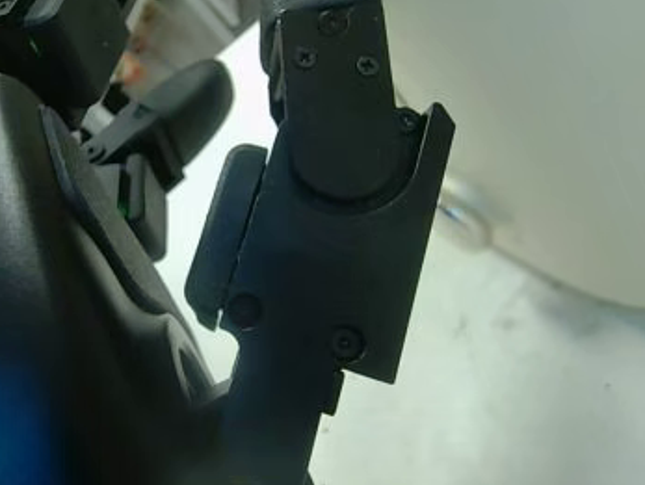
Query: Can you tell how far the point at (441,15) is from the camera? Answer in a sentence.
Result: The point at (441,15) appears at a camera distance of 8.0 centimeters.
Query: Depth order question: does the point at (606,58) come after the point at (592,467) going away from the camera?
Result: no
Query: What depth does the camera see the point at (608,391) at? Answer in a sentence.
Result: Looking through the camera, the point at (608,391) is about 11.6 centimeters away.
